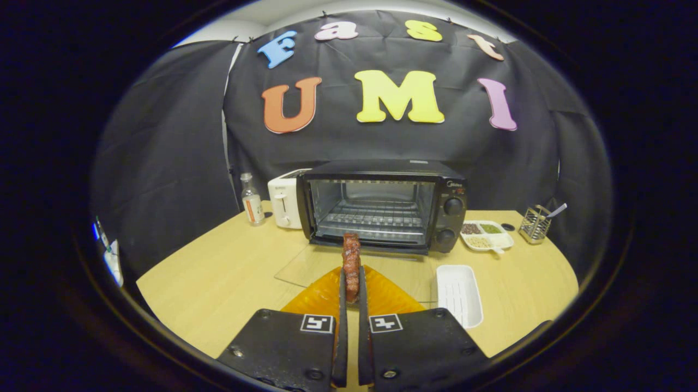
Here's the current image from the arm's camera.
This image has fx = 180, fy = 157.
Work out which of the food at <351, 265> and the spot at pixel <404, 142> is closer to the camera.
The food at <351, 265>, I think.

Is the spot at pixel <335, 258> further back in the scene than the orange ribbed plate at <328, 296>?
yes

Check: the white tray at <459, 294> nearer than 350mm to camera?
yes

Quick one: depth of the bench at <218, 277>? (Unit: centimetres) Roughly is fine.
It's roughly 26cm from the lens.

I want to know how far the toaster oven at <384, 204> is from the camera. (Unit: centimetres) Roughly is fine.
54cm, roughly.

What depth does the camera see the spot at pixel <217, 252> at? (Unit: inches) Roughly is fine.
Maybe 14in.

